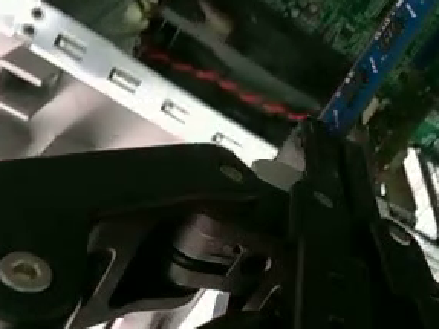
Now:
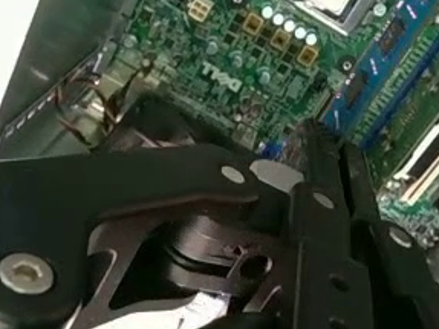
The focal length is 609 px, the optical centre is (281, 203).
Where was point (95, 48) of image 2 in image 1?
out of view
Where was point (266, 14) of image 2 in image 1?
out of view
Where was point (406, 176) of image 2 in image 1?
out of view
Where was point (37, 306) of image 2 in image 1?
on the gripper
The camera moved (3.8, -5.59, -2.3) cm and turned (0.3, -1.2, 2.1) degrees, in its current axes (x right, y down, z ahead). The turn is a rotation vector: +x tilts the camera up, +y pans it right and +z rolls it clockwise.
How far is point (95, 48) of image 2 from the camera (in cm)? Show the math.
Same point in image 1: out of view, so can't triangulate
Depth ≈ 35.5 cm
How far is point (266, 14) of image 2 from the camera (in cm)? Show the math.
Same point in image 1: out of view, so can't triangulate
Depth ≈ 34.3 cm
